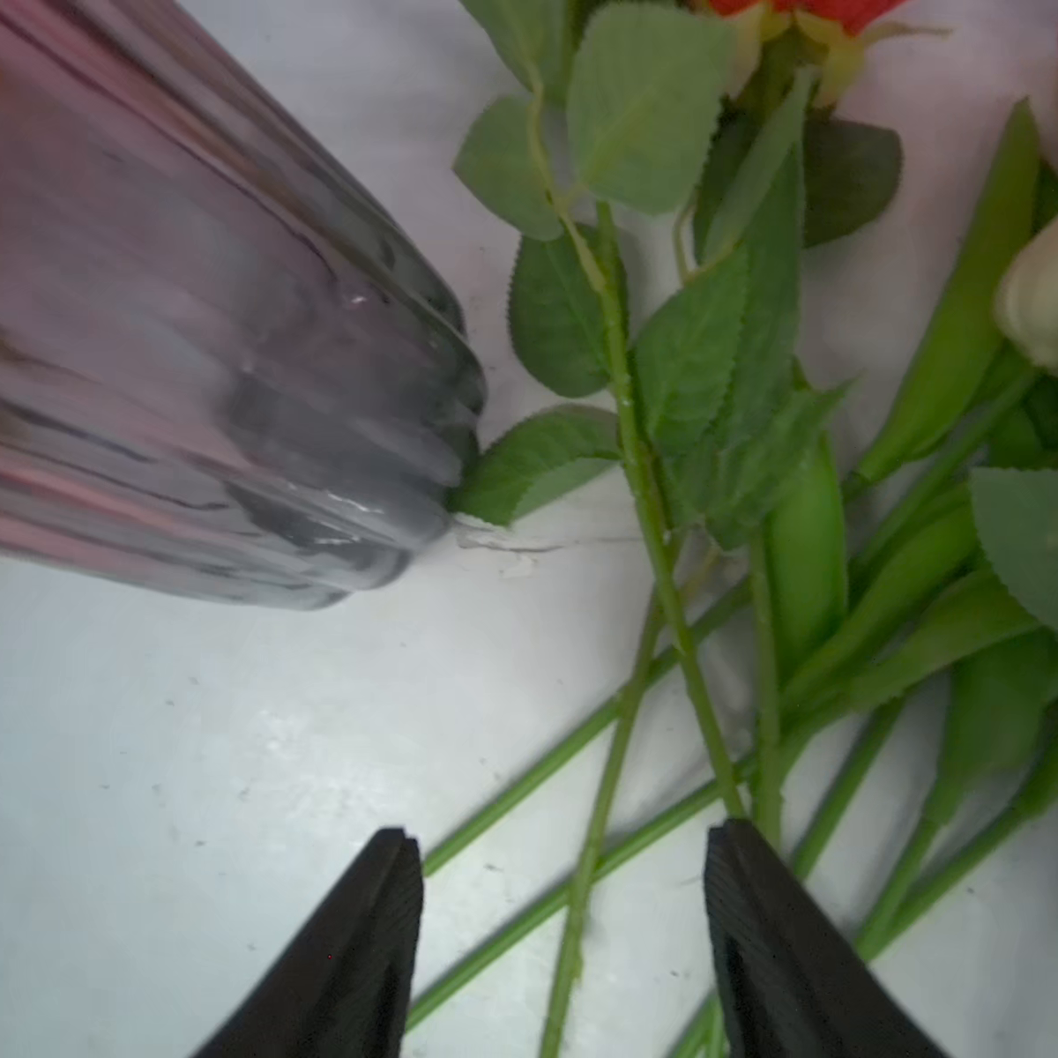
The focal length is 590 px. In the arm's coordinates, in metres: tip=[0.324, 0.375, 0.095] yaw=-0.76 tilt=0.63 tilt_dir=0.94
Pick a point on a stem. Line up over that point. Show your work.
Stem: pixel (564, 979)
Spot straight below the gripper: (584, 752)
Error right in the image ≈ -0.005 m
Error up in the image ≈ -0.056 m
Image right, in the arm's axes = (cos(yaw), sin(yaw)) = (cos(-0.76), sin(-0.76)) = (0.725, -0.689)
Image up, in the arm's axes = (-sin(yaw), cos(yaw)) = (0.689, 0.725)
Move = error right × image right + error up × image up = -0.005 × (0.725, -0.689) + (-0.056) × (0.689, 0.725) = (-0.042, -0.037) m
Goal = tip + move = (0.324, 0.375) + (-0.042, -0.037) = (0.282, 0.338) m
Length of the move = √((-0.042)² + (-0.037)²) = 0.056 m
Lined up before the move (within 0.02 m)? 0.056 ≥ 0.02, so no
